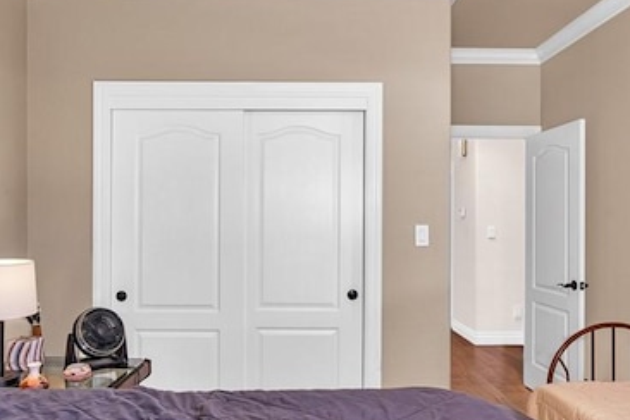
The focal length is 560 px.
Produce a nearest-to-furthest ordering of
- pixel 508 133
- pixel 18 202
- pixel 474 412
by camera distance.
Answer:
pixel 474 412, pixel 18 202, pixel 508 133

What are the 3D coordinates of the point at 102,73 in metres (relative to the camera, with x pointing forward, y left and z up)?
(3.22, 1.22, 0.77)

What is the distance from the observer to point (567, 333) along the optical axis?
396 cm

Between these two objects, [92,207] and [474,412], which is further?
[92,207]

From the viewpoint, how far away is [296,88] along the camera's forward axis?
326 cm

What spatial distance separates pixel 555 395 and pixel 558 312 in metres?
1.77

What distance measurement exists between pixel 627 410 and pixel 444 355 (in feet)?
3.53

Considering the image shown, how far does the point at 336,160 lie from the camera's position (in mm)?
3292

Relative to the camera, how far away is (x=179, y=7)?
10.7 feet

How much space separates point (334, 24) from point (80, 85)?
1494 mm

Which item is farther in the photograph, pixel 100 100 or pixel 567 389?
pixel 100 100

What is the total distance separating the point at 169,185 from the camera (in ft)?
10.5

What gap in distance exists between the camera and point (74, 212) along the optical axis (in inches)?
124

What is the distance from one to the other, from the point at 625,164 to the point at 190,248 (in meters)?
2.65

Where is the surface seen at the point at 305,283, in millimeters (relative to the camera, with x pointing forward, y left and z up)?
(3225, 60, -431)

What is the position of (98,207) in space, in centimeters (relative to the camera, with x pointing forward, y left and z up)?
(313, 123, 1)

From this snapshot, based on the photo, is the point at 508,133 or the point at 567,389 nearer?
the point at 567,389

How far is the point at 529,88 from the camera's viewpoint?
182 inches

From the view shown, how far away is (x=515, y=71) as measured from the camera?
4.62 metres

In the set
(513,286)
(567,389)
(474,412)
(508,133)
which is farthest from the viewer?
(513,286)

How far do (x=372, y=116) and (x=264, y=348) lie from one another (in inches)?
58.0

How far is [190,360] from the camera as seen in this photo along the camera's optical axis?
314 cm

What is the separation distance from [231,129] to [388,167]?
3.03ft
